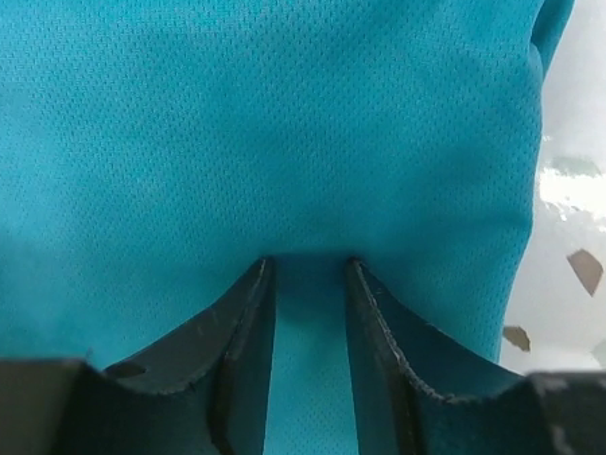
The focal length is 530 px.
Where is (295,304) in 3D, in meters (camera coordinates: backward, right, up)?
(-0.154, -0.002, -0.022)

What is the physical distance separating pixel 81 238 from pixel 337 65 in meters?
0.087

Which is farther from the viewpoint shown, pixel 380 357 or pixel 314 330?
pixel 314 330

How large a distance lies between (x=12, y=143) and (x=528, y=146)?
0.132 m

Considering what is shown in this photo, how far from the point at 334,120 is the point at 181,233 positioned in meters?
0.052

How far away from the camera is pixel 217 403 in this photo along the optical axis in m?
0.065

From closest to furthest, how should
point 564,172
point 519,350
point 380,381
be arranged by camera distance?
point 380,381 → point 564,172 → point 519,350

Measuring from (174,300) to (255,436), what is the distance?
0.060 metres

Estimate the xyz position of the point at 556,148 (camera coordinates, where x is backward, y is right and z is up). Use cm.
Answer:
(-12.8, 6.3, 1.9)

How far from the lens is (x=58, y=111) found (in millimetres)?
135

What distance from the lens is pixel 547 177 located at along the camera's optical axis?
13.2 centimetres

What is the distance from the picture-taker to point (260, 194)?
13.7 cm

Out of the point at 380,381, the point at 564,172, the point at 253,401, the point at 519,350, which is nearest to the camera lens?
the point at 380,381

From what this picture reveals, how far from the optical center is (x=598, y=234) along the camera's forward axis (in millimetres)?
134

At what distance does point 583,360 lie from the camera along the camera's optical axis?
15.0cm

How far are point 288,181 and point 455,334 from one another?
0.062 meters

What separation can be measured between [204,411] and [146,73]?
94 millimetres

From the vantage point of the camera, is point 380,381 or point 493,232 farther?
point 493,232

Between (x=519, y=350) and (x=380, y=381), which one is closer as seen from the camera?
(x=380, y=381)

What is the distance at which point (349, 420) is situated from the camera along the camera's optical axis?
0.164 m

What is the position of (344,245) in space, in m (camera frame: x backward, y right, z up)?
(-0.142, 0.011, -0.005)

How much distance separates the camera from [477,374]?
2.85 inches

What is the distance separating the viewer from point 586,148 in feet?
0.415
